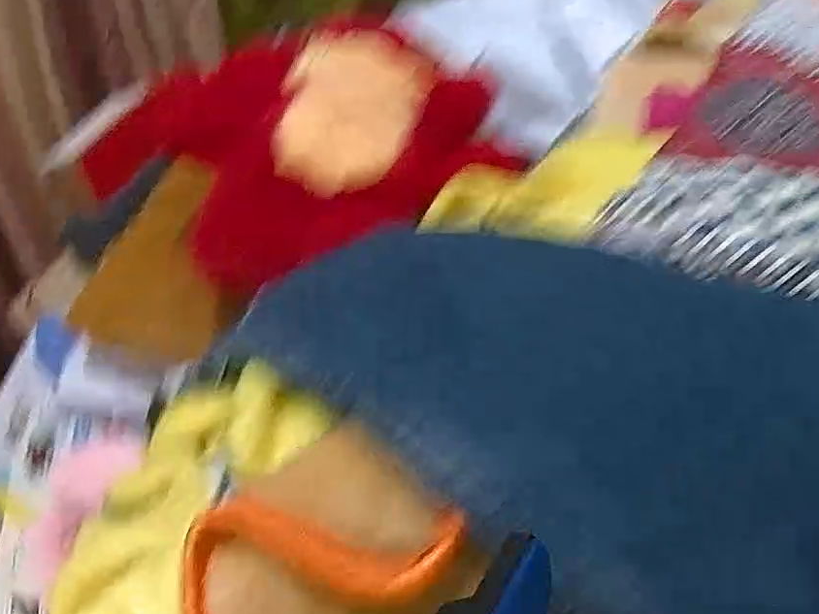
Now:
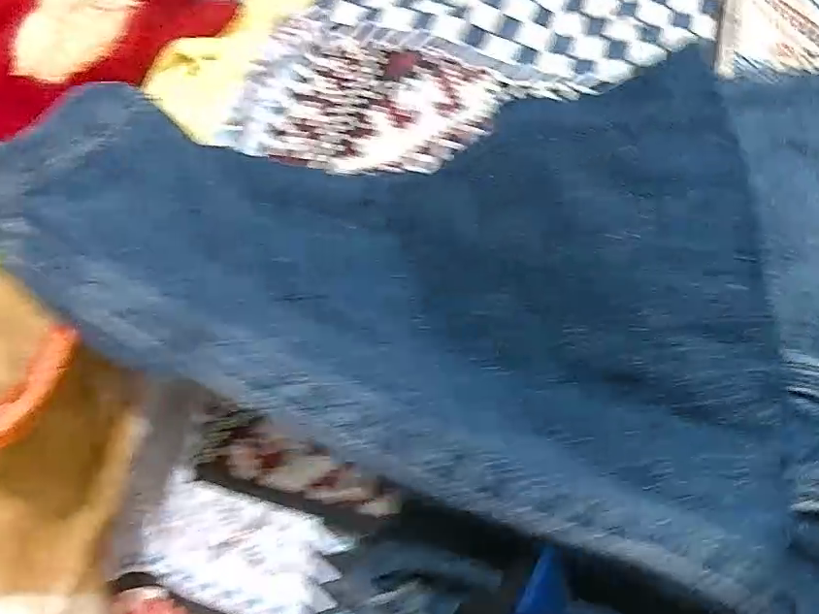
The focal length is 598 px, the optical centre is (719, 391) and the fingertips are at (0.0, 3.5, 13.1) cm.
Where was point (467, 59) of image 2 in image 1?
[792, 293]
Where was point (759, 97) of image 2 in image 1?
out of view
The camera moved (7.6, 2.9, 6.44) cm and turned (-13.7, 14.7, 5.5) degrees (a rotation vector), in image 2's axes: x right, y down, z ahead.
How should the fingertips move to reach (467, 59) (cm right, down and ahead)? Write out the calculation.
Match in image 1: (792, 293)
Lens distortion: too large to triangulate
Depth ≈ 23.9 cm
Right of the camera ≈ -12.3 cm
Down from the camera ≈ -16.1 cm
From the fingertips = (right, down, depth) − fingertips = (-12.3, -16.1, 23.9) − (0.0, 3.5, 13.1) = (-12.3, -19.6, 10.8) cm
Between the fingers? no
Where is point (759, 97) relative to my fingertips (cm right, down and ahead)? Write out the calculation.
Match in image 1: out of view, so can't triangulate
Depth ≈ 24.2 cm
Right of the camera ≈ 1.8 cm
Down from the camera ≈ -13.1 cm
From the fingertips = (right, down, depth) − fingertips = (1.8, -13.1, 24.2) − (0.0, 3.5, 13.1) = (1.8, -16.6, 11.1) cm
Between the fingers? no
